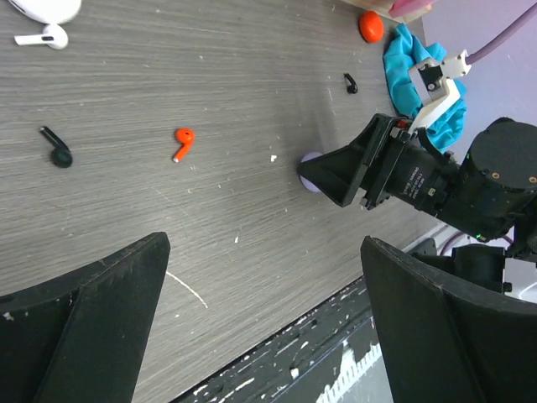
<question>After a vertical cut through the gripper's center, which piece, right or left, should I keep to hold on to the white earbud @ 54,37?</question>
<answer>Left.</answer>
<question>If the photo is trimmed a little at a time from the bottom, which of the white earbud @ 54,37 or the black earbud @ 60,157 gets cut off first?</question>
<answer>The black earbud.</answer>
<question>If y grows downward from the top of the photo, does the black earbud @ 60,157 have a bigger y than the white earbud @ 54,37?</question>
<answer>Yes.</answer>
